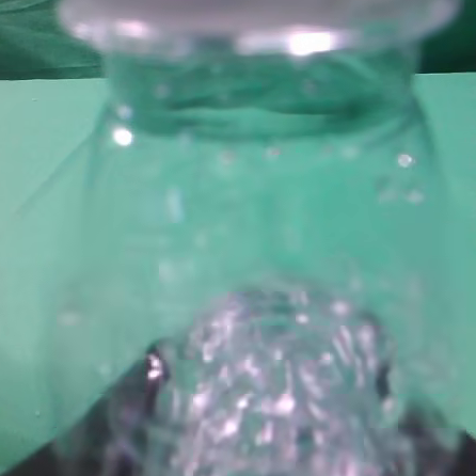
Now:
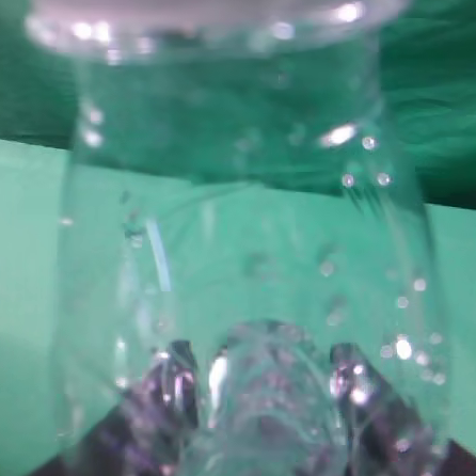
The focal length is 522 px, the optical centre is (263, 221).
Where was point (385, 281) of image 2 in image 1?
[374, 135]
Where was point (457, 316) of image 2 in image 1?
[473, 159]
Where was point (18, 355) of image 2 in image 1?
out of view
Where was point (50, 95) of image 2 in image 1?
out of view
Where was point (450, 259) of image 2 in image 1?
[452, 112]
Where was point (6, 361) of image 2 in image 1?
out of view
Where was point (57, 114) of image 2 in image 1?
out of view
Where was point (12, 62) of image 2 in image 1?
out of view
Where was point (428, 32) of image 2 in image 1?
out of view
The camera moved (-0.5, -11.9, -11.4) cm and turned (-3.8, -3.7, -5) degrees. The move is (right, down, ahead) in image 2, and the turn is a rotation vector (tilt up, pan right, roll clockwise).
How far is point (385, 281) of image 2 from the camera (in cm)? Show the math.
In image 1: (374, 135)
Lens distortion: small
Corrected for the turn = (374, 135) rotated by (3.8, 3.7, 5) degrees = (420, 109)
Shift in y = 109 - 281 = -172 px
Pixels from centre = 109 - 221 = -112 px
Depth = (focal length · move down - pixels from centre · move ahead) / shift = (522 · (-11.9) - (-112) · (-11.4)) / (-172) = (-6211.8 - 1276.8) / (-172) = -7488.6 / (-172) = 43.5 cm
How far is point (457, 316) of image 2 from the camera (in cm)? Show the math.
In image 1: (473, 159)
Lens distortion: small
Corrected for the turn = (473, 159) rotated by (3.8, 3.7, 5) degrees = (522, 142)
Shift in y = 142 - 316 = -174 px
Pixels from centre = 142 - 221 = -79 px
Depth = (focal length · move down - pixels from centre · move ahead) / shift = (522 · (-11.9) - (-79) · (-11.4)) / (-174) = (-6211.8 - 900.6) / (-174) = -7112.4 / (-174) = 40.9 cm
